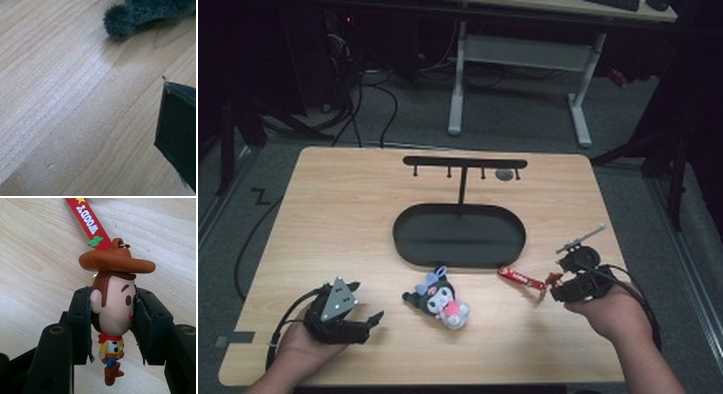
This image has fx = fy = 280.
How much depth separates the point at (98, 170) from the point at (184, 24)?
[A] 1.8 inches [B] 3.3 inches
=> [A] 1.8 inches
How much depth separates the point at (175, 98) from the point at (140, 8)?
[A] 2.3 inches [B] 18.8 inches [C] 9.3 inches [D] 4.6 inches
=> [A] 2.3 inches
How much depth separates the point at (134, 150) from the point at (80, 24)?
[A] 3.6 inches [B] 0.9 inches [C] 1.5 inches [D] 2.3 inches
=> [C] 1.5 inches
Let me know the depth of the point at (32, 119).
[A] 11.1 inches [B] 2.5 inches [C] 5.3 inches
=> [C] 5.3 inches
